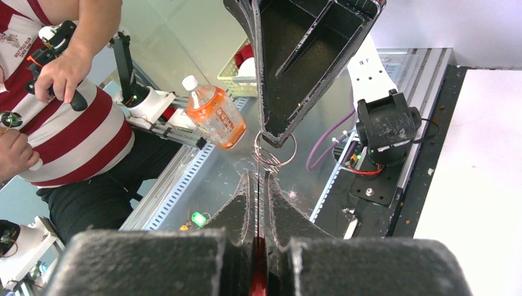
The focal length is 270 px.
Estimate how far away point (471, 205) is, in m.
0.401
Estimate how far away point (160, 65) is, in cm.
177.4
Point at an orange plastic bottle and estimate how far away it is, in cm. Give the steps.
Pixel: (214, 114)
Endpoints: (184, 79), (239, 139)
Apparent size = √((239 − 184)² + (139 − 79)²) = 81 px
True size ≈ 19.6 cm
Distance from the camera = focal length × true size / apparent size = 270 × 19.6 / 81 = 65.3 cm
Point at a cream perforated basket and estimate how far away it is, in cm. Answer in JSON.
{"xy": [242, 89], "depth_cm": 76.4}
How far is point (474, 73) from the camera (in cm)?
53.2
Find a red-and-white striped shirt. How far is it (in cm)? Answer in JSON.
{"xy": [82, 141], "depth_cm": 78.7}
